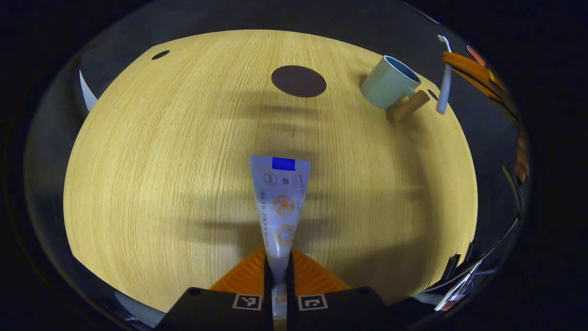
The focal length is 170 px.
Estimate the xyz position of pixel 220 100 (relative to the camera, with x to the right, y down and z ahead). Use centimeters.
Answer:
(-10.3, -10.8, 20.9)

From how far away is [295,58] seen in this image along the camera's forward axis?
0.277 meters

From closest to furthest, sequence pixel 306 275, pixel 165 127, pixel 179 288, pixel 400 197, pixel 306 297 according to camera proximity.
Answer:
1. pixel 306 297
2. pixel 306 275
3. pixel 179 288
4. pixel 165 127
5. pixel 400 197

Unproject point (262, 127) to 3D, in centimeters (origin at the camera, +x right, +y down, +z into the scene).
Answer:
(-3.9, -5.6, 20.7)

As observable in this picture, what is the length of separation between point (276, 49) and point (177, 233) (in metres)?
0.411

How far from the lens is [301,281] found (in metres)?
0.080

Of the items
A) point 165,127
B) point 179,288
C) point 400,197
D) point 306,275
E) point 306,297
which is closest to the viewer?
point 306,297

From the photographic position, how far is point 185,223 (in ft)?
0.492

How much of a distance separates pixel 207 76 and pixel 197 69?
4.6 cm

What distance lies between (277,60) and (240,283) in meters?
0.364

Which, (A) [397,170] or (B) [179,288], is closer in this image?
(B) [179,288]

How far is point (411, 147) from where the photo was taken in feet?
0.868

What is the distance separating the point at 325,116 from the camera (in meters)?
0.235

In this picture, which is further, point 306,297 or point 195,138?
point 195,138

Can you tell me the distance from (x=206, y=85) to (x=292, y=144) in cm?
17.9

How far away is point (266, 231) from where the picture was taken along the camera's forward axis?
0.328ft

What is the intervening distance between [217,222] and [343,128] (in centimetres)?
21.8

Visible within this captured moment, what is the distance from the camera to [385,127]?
26.0 cm

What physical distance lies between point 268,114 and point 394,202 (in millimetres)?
232

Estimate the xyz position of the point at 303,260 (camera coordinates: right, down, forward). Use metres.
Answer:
(0.009, 0.081, 0.109)

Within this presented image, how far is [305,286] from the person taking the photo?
0.074 m

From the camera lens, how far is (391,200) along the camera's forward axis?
8.52 inches

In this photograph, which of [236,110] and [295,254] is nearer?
[295,254]
